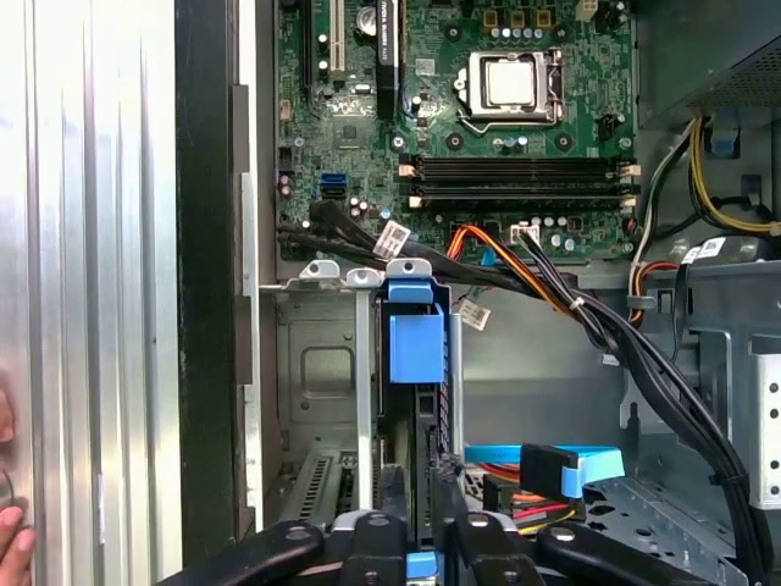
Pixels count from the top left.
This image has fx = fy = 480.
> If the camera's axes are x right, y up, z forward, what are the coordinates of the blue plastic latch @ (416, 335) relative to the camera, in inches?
(0.4, -0.6, 7.3)
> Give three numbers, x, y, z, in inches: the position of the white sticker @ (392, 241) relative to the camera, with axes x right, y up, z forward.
(0.0, 1.2, 10.0)
